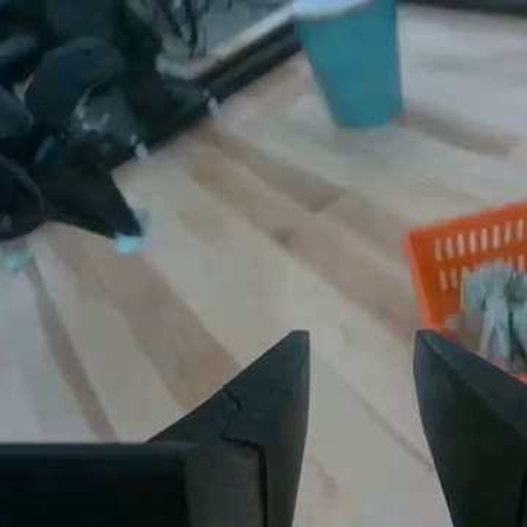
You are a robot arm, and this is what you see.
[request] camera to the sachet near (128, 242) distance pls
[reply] The camera is 13.9in from the sachet near (128, 242).
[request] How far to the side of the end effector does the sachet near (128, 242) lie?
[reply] Should be 6.0in left.
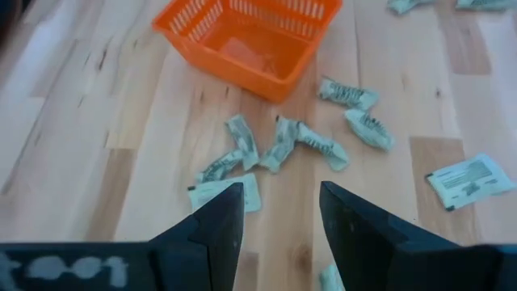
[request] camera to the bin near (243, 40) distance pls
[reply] The camera is 12.1in from the bin near (243, 40).
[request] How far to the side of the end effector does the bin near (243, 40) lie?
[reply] Should be 1.2in left.
